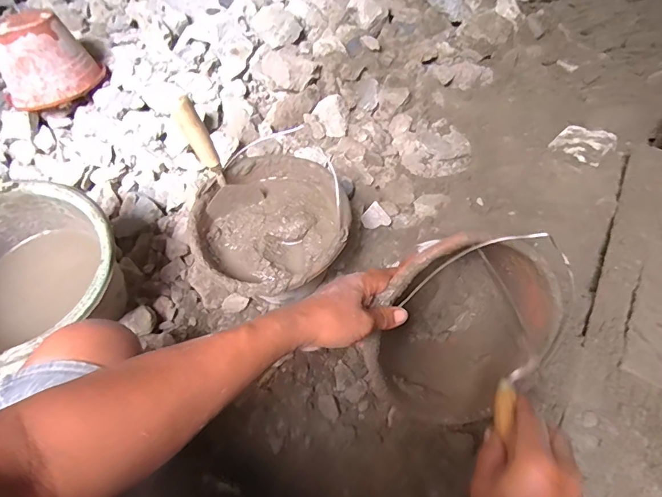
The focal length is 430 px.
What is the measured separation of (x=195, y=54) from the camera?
3.900 ft

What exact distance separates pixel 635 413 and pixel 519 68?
0.91 meters

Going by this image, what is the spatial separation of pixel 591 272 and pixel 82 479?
2.503ft

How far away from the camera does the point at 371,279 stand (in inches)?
19.11

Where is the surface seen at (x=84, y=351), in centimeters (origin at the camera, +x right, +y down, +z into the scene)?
(-27.4, 11.4, 47.6)

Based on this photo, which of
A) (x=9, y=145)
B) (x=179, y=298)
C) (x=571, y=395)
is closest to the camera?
(x=571, y=395)

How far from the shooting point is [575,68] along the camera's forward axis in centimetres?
113.9

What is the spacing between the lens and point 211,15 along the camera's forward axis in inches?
49.83

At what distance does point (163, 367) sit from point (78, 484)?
0.300ft

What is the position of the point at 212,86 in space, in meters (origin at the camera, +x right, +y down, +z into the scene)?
(-0.309, -0.422, 1.120)

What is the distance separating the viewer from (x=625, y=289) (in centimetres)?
65.6

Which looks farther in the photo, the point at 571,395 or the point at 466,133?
the point at 466,133

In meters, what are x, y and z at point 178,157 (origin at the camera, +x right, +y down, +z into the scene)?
(-0.358, -0.212, 1.006)

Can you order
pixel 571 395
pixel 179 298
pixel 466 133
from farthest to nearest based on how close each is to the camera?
1. pixel 466 133
2. pixel 179 298
3. pixel 571 395

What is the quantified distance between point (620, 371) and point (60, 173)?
1186 millimetres

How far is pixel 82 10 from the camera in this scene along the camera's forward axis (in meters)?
1.46

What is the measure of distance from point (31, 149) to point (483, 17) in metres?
1.26

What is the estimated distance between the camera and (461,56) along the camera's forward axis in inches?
45.60

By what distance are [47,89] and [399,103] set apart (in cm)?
85.9

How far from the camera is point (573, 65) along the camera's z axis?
1142 millimetres

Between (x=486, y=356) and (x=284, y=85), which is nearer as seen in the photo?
(x=486, y=356)

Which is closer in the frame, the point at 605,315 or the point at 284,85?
the point at 605,315

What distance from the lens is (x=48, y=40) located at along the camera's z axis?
1.02 metres
